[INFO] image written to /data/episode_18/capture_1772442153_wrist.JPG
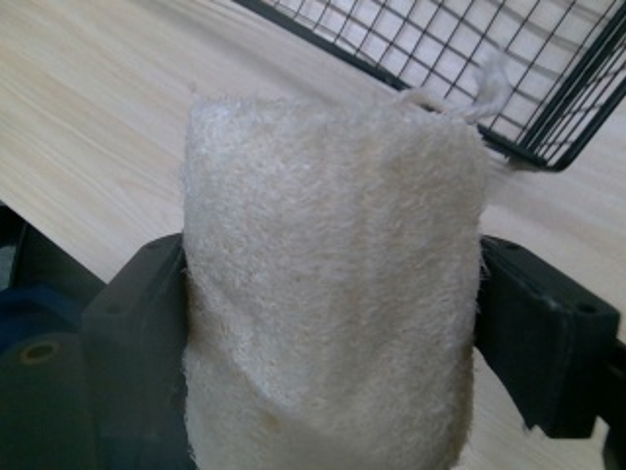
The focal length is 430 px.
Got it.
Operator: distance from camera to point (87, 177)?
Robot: 287 millimetres
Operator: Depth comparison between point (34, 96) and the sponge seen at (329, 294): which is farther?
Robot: point (34, 96)
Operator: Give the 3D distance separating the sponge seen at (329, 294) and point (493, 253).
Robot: 39 millimetres
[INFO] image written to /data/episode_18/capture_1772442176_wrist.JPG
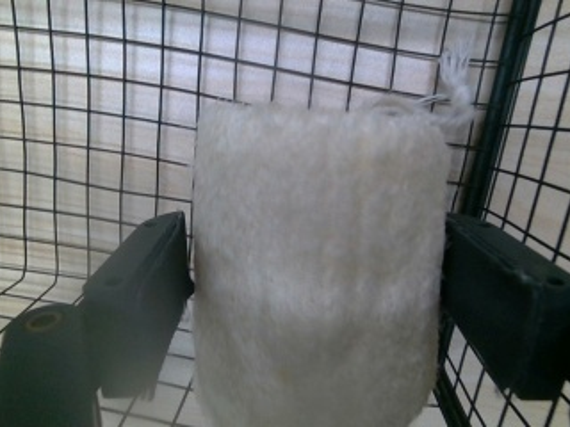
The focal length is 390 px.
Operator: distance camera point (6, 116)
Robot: 141 millimetres
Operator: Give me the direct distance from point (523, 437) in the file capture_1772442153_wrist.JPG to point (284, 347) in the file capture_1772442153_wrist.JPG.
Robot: 206 millimetres
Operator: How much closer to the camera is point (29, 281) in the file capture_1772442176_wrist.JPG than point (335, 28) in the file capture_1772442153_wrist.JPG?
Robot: 66 millimetres
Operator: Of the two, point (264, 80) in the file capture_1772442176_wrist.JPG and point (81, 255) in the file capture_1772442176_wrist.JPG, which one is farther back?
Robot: point (81, 255) in the file capture_1772442176_wrist.JPG
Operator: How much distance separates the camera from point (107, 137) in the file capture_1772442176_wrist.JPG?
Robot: 139 millimetres
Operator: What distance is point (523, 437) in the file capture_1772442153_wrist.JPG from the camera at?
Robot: 225 millimetres
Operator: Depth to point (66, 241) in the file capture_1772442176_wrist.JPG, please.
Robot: 150 millimetres
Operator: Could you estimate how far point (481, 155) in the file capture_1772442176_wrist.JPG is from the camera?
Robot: 125 millimetres
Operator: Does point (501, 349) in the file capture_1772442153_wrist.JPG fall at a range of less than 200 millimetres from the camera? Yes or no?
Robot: yes
